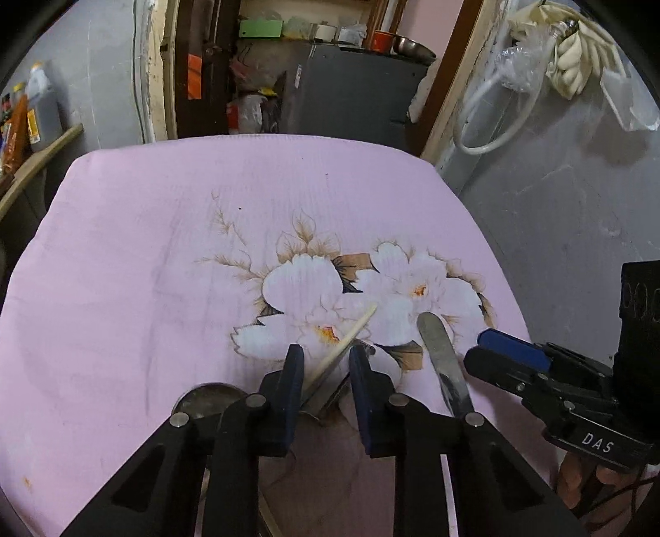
[INFO] estimated depth of the spot at pixel (224, 239): 16.5cm
[INFO] measured depth of the chopstick seen at (351, 335): 14.4cm
[INFO] range to the spot at pixel (278, 321): 14.1cm
[INFO] real distance the chopstick seen at (351, 335) to the spot at pixel (224, 239): 10.6cm
[INFO] measured depth of the spot at pixel (460, 106): 44.4cm
[INFO] range the spot at pixel (528, 267) to the spot at pixel (278, 321): 57.8cm
